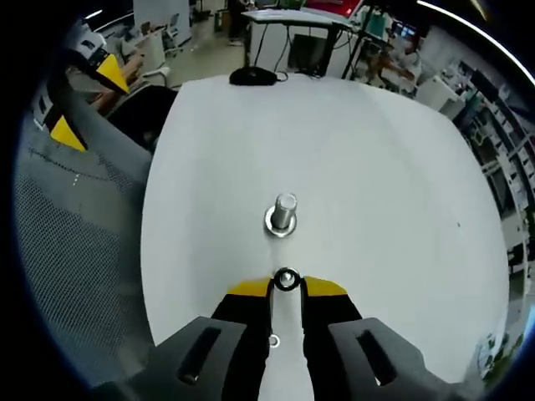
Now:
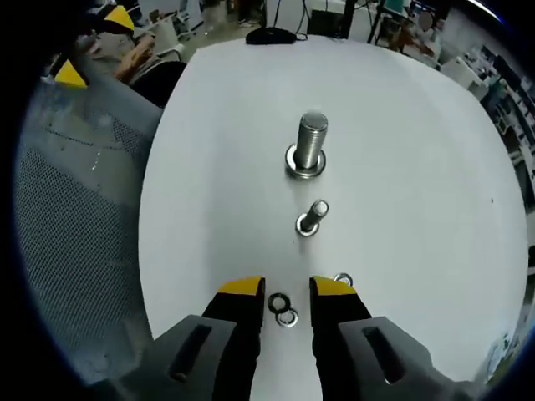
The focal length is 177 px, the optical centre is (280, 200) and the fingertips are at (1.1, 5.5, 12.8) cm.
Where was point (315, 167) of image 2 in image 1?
[289, 227]
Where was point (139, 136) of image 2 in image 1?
[132, 180]
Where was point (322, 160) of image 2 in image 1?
[294, 221]
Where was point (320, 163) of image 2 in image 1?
[293, 223]
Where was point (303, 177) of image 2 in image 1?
[279, 236]
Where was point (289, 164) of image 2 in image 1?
[267, 225]
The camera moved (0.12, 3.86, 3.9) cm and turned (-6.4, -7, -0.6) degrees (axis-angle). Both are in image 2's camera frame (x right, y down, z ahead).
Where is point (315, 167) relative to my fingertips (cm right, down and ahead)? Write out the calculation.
Same point in image 1: (289, 227)
Lens distortion: small
Corrected for the turn = (289, 227) rotated by (6.4, 7, 0.6) degrees = (311, 207)
Parallax in y = 207 − 167 = 40 px
Pixels from centre = 207 − 200 = 7 px
Depth = (focal length × move down − pixels from centre × move ahead) ÷ parallax = (177 × 3.86 − 7 × 3.9) ÷ 40 = (683.22 − 27.3) ÷ 40 = 655.92 ÷ 40 = 16.4 cm
Right of the camera = (x − centre x) × depth ÷ focal length = (315 − 280) × 16.4 ÷ 177 = 3.2 cm
Down from the camera = (y − centre y) × depth ÷ focal length = (167 − 200) × 16.4 ÷ 177 = -3.1 cm
From the fingertips = (right, down, depth) − fingertips = (3.2, -3.1, 16.4) − (1.1, 5.5, 12.8) = (2.1, -8.6, 3.6) cm
Between the fingers? no
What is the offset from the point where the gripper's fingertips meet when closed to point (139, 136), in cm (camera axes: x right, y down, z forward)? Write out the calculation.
Same point in image 1: (132, 180)
Lens distortion: too large to triangulate
Depth ≈ 18.4 cm
Right of the camera ≈ -20.6 cm
Down from the camera ≈ -9.3 cm
From the fingertips = (right, down, depth) − fingertips = (-20.6, -9.3, 18.4) − (1.1, 5.5, 12.8) = (-21.7, -14.8, 5.6) cm
Between the fingers? no
